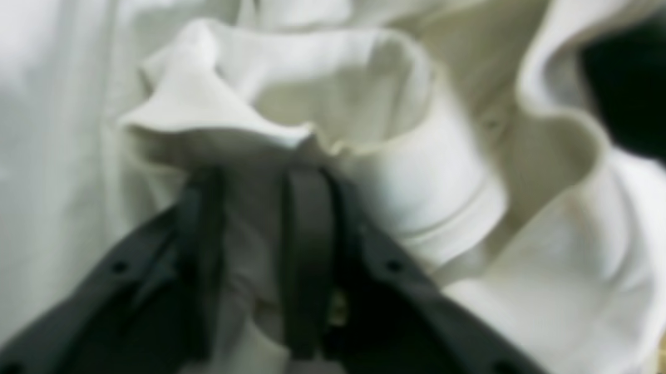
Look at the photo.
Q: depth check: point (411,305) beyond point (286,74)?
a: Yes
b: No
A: b
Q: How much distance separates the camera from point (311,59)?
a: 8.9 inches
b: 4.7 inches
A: b
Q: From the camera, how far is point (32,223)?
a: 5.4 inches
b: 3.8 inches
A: b
